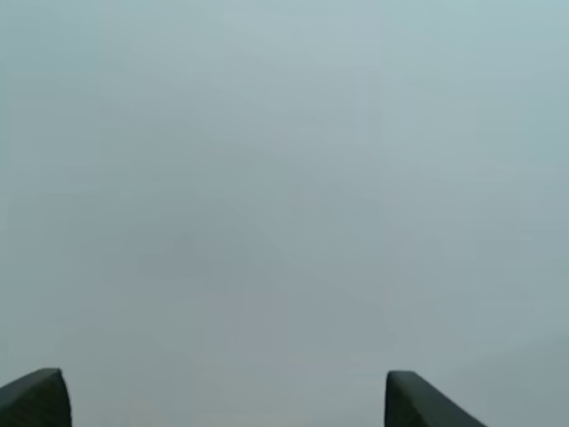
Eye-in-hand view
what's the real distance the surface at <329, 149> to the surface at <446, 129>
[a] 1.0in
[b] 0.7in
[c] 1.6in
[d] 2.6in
d
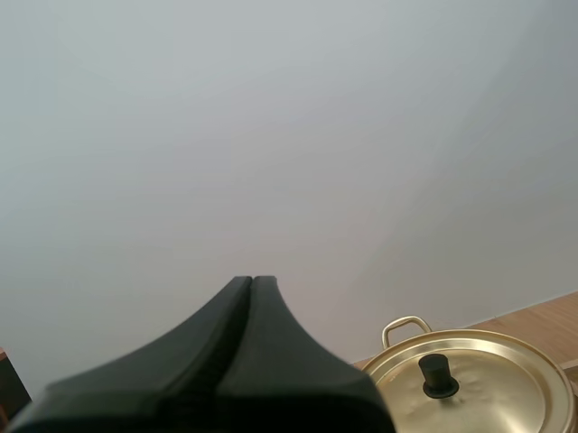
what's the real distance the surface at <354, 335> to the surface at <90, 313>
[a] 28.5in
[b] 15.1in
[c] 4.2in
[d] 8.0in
b
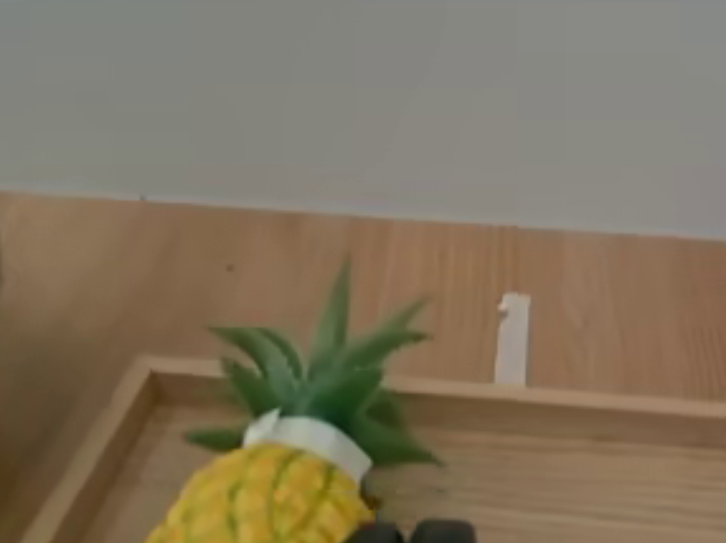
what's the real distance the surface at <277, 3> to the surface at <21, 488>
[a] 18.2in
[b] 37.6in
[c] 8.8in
c
